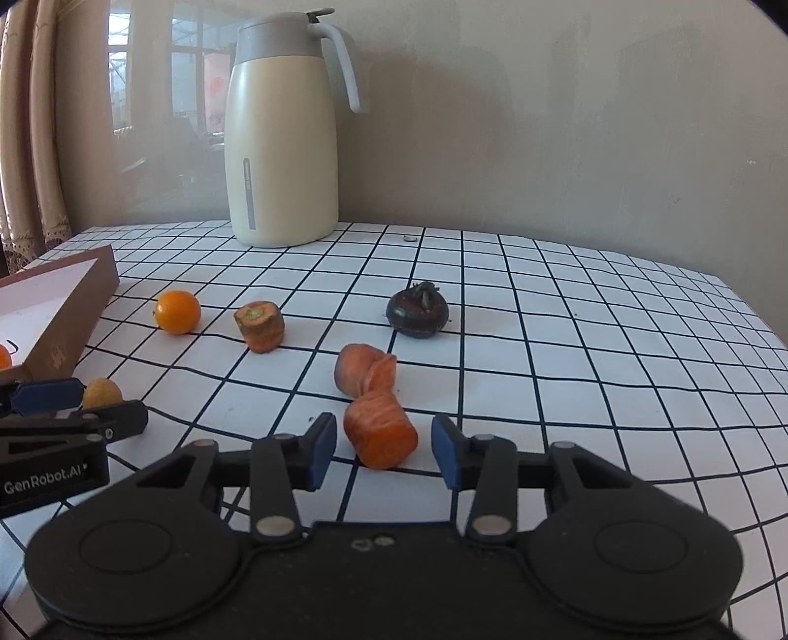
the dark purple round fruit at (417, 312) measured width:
4.2 cm.
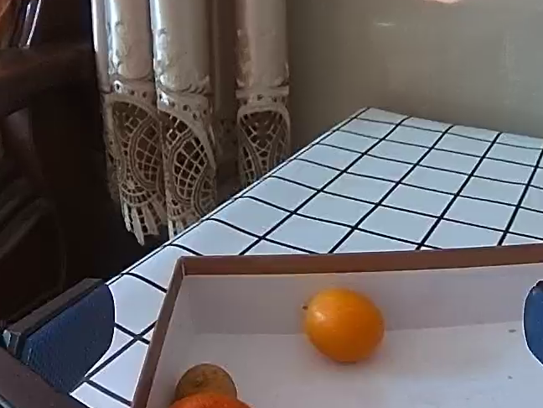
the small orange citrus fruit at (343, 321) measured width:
3.8 cm.
